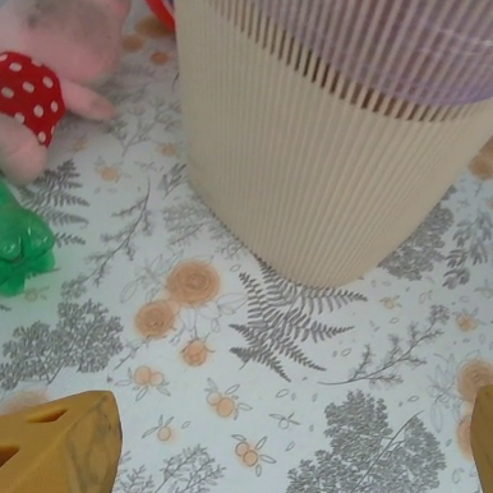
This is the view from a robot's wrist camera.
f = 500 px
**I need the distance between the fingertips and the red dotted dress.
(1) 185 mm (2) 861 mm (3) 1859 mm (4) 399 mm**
4

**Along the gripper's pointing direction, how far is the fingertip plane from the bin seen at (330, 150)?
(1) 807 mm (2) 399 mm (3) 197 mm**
3

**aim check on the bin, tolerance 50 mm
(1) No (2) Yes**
2

